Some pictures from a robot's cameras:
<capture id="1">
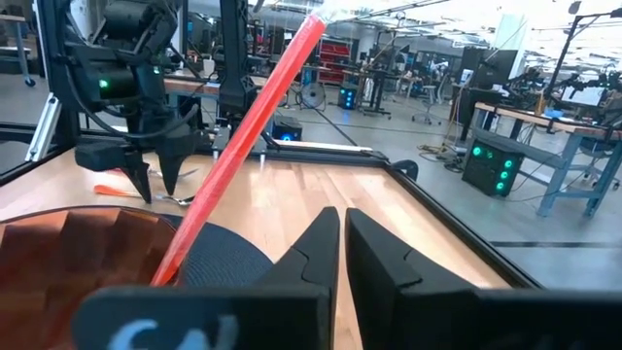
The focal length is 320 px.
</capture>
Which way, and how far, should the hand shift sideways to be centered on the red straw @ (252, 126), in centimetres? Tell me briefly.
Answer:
2.8 centimetres left, more or less.
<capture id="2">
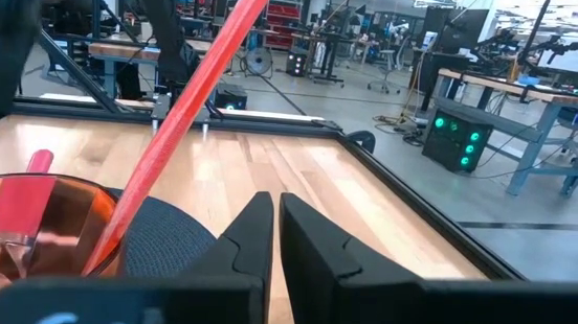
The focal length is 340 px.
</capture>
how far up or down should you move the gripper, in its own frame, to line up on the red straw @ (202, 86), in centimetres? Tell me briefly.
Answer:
Should be 4.1 centimetres up.
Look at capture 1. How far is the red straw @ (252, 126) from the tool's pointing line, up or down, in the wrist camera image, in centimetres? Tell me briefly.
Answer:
3.6 centimetres up relative to the gripper axis.
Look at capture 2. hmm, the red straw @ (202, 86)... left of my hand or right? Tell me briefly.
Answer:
Left, judging by the image.
